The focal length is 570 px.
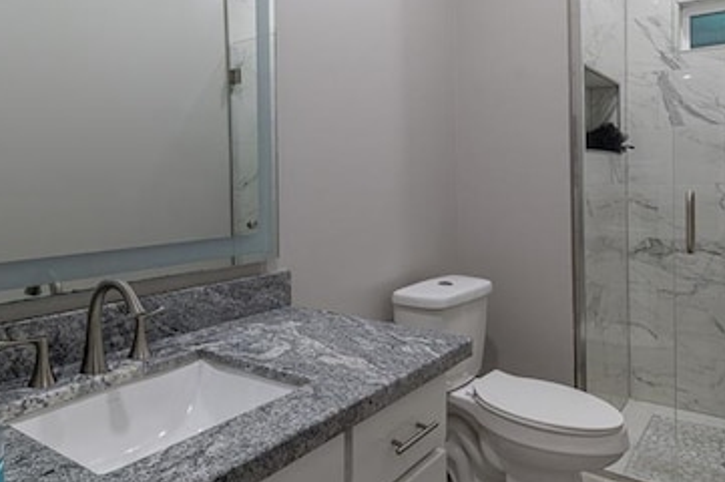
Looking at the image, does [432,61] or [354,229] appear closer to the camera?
[354,229]

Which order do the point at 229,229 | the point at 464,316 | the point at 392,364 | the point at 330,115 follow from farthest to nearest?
the point at 464,316, the point at 330,115, the point at 229,229, the point at 392,364

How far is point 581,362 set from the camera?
2.37m

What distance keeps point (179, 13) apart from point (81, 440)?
0.95 meters

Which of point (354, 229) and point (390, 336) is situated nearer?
point (390, 336)

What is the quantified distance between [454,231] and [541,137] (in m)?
0.55

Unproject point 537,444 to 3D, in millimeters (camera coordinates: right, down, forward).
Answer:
(505, 586, 1783)

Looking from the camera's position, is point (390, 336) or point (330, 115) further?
point (330, 115)

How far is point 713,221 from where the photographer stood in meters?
2.62

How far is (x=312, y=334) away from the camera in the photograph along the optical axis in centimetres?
136

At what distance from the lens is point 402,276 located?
219cm

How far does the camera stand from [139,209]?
1.26m

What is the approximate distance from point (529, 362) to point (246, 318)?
55.3 inches

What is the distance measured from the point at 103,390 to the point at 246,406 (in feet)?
0.87

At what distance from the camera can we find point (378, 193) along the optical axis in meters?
2.03

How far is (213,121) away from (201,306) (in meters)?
0.46

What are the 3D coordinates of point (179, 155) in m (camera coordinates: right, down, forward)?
(-0.44, -0.21, 1.35)

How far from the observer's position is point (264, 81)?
151 centimetres

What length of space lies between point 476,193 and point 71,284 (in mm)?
1768

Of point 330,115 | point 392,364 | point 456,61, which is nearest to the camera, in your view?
point 392,364

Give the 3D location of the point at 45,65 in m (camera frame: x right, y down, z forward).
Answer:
(-0.63, -0.35, 1.06)

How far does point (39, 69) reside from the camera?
3.46ft

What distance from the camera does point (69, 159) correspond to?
44.2 inches
